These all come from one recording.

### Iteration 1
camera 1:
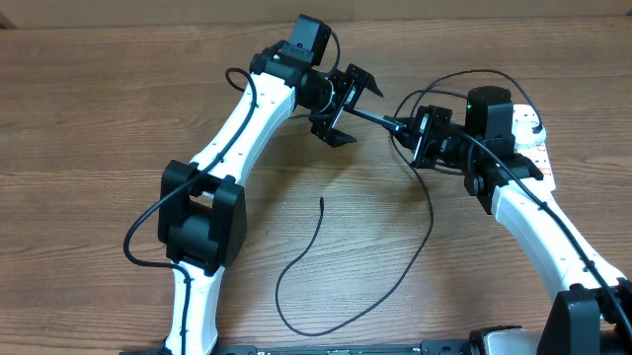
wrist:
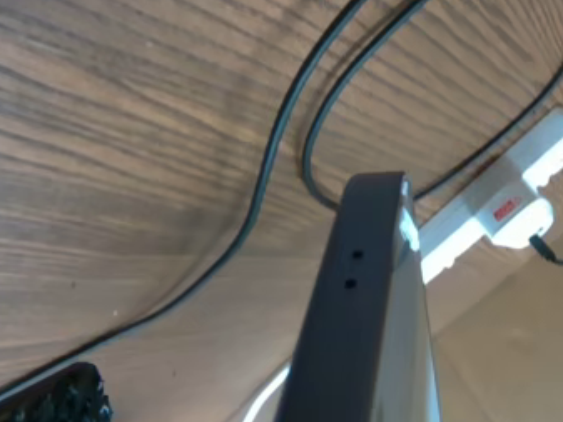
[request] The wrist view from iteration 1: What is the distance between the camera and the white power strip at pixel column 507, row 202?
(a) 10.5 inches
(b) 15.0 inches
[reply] (b) 15.0 inches
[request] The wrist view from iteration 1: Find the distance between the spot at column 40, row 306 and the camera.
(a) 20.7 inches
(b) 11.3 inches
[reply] (b) 11.3 inches

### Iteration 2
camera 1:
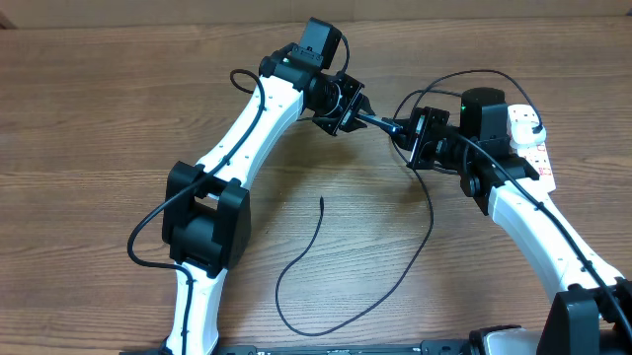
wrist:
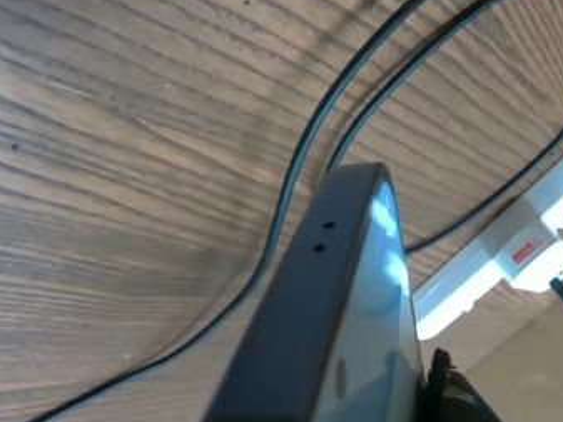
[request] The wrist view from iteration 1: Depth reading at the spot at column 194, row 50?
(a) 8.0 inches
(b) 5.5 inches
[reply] (a) 8.0 inches
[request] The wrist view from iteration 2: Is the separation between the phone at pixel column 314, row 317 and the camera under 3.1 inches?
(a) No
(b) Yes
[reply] (b) Yes
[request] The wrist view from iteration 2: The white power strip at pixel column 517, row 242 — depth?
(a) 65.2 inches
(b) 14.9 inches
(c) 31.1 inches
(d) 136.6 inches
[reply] (b) 14.9 inches
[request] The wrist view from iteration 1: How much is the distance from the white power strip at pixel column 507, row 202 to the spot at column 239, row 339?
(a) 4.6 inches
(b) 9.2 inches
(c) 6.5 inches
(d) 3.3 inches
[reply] (b) 9.2 inches
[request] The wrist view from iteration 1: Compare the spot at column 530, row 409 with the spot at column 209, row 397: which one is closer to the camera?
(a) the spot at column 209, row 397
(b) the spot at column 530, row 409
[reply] (a) the spot at column 209, row 397
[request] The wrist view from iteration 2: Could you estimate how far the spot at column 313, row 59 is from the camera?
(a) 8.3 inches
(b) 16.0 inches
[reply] (a) 8.3 inches
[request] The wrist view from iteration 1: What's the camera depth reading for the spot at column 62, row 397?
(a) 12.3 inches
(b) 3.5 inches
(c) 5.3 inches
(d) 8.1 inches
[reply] (b) 3.5 inches
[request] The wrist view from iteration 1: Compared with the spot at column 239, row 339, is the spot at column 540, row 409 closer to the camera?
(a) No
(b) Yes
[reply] (a) No
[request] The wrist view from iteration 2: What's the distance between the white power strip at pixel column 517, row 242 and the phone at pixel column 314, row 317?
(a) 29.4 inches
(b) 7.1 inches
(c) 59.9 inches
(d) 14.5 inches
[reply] (d) 14.5 inches
